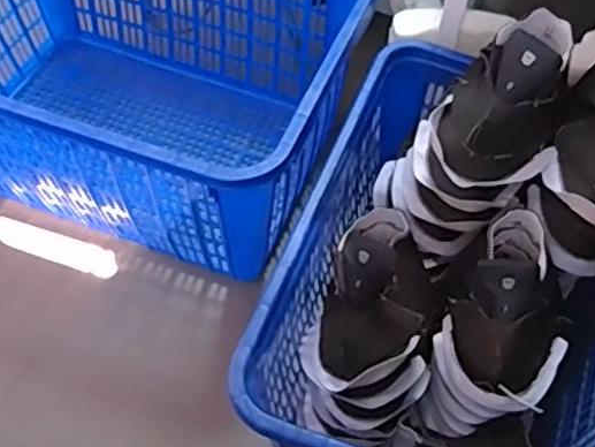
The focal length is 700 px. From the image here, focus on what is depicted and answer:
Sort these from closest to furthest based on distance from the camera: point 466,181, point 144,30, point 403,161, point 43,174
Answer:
point 466,181 < point 403,161 < point 43,174 < point 144,30

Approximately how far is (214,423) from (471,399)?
0.469m

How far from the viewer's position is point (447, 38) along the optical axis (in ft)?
4.220

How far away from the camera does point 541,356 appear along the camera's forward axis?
106.7cm

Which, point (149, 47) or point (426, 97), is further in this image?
point (149, 47)

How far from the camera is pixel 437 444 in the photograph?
106.5cm

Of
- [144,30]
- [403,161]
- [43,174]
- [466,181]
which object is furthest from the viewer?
[144,30]

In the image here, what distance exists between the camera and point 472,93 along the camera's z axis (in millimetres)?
1062

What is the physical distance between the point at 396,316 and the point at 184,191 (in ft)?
1.341

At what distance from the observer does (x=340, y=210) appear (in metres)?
1.198

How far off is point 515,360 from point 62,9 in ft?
4.238

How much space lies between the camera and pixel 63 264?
1.403 meters

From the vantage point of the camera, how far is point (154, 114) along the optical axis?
1.637 meters

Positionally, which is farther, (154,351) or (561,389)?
(154,351)

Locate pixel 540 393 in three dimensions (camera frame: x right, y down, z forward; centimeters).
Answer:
(37.6, 26.2, 104.9)

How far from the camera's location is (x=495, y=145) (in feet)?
3.421

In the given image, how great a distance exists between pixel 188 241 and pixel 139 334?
0.646ft

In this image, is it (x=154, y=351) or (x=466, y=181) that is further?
(x=154, y=351)

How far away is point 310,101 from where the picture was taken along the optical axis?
1106mm

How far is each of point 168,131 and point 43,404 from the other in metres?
0.644

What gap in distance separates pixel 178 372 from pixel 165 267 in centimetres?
21.0

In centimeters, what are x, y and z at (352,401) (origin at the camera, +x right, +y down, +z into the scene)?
(9.1, 28.5, 111.5)

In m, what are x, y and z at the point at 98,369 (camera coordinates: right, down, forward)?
(-0.361, 0.267, 1.312)
